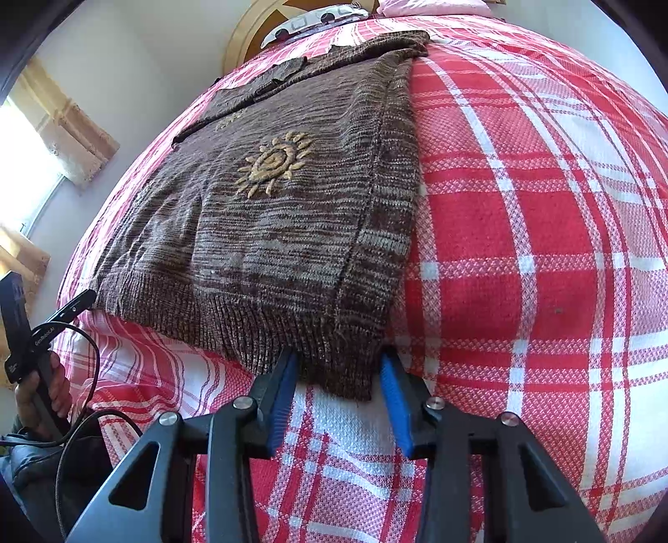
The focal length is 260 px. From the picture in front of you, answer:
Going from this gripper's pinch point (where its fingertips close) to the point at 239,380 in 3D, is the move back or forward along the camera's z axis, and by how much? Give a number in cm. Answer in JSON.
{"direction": "forward", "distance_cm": 3.8}

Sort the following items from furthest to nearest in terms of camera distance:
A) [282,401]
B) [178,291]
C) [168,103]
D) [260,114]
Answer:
[168,103] > [260,114] > [178,291] > [282,401]

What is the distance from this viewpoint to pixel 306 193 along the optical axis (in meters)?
0.122

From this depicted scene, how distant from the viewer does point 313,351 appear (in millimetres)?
110

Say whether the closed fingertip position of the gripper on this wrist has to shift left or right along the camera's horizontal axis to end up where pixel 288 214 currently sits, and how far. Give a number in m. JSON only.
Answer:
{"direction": "left", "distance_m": 0.025}

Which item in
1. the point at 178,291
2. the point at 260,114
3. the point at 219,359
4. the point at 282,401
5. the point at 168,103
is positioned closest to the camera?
the point at 282,401

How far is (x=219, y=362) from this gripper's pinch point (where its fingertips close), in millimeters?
109

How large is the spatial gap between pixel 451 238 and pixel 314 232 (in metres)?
0.059

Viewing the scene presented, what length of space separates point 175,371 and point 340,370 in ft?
0.651

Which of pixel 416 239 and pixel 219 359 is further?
pixel 219 359

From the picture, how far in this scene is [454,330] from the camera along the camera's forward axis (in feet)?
0.306

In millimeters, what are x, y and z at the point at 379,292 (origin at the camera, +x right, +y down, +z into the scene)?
(16, 2, 97)

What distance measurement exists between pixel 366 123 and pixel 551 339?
141 millimetres

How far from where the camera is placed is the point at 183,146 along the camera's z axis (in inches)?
12.43

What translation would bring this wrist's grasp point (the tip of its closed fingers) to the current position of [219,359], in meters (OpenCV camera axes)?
(-0.091, 0.020, 0.048)

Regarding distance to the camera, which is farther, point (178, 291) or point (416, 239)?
point (178, 291)

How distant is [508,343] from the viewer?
0.087m

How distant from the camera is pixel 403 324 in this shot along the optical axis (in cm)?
9.9

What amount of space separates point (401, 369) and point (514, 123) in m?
0.144

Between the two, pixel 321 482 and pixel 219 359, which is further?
pixel 219 359

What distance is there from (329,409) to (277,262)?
0.254 ft

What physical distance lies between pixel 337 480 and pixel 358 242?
122 millimetres

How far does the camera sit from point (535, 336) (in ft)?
0.269

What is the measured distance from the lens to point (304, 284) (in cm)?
10.7

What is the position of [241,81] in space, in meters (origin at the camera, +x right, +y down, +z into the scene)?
(-0.253, -0.543, 0.479)

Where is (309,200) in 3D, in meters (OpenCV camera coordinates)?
(-0.013, -0.042, 0.120)

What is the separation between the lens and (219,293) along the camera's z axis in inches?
5.08
